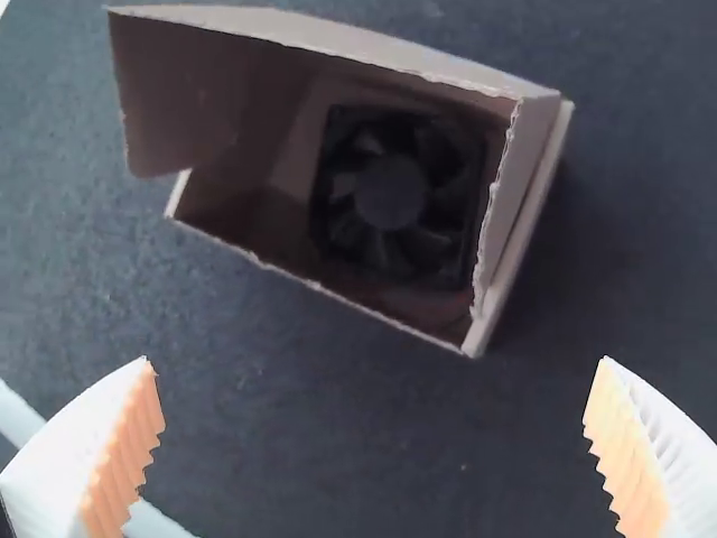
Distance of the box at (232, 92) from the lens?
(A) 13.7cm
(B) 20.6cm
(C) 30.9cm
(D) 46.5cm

(C) 30.9cm

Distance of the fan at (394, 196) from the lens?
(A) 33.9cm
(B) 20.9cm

(A) 33.9cm

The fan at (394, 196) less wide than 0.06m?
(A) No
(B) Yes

(A) No

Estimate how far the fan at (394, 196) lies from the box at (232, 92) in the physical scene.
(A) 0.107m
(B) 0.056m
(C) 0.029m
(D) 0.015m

(A) 0.107m

